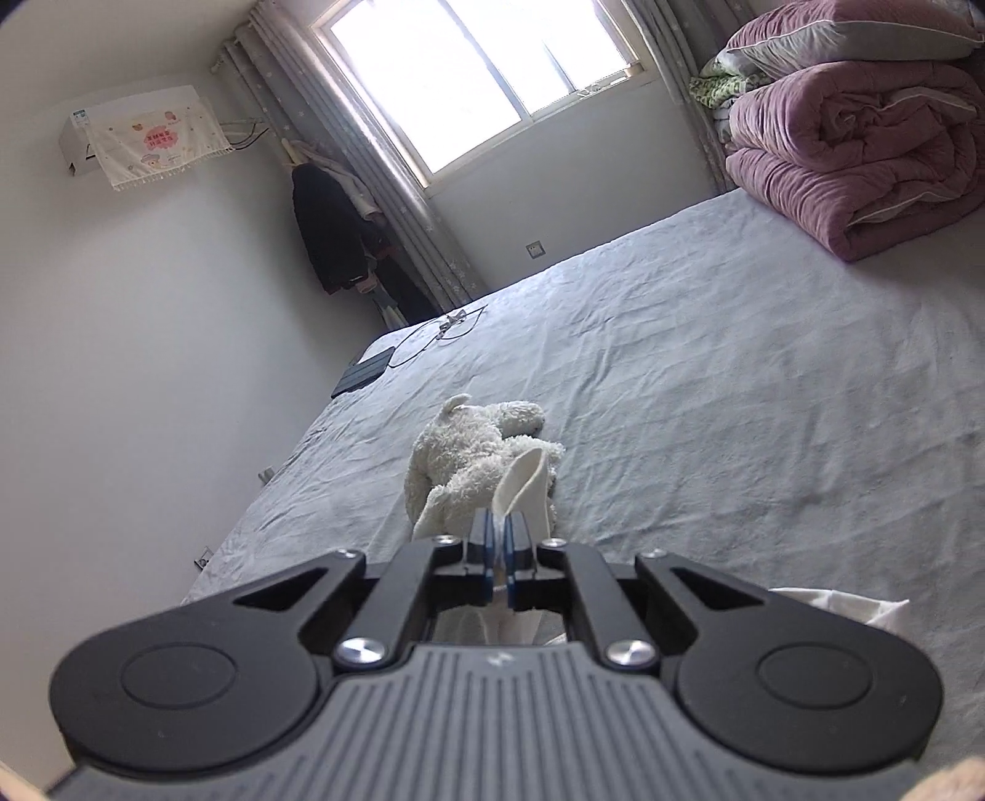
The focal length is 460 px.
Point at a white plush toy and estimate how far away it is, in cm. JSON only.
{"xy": [466, 448], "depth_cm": 57.3}
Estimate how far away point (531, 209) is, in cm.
227.4
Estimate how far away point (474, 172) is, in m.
2.234
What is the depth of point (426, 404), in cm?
104.3
